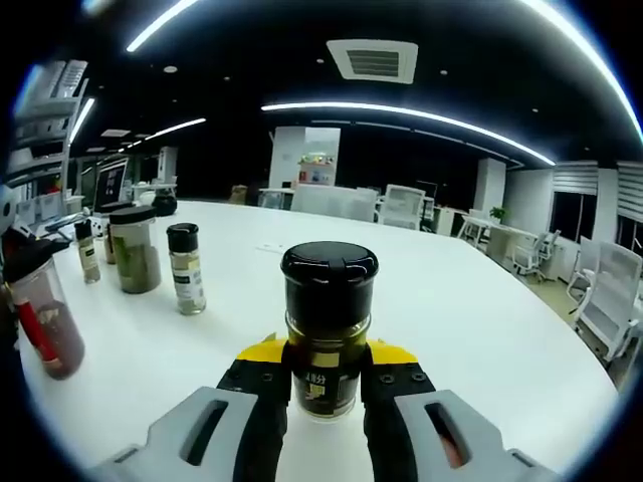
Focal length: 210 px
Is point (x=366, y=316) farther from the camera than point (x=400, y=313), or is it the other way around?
point (x=400, y=313)
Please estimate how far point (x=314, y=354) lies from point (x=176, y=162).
6.33 metres
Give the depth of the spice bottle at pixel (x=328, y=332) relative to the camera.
0.08 metres
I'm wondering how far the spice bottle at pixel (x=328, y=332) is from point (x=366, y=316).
0.02 metres
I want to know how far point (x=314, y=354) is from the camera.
0.08 metres
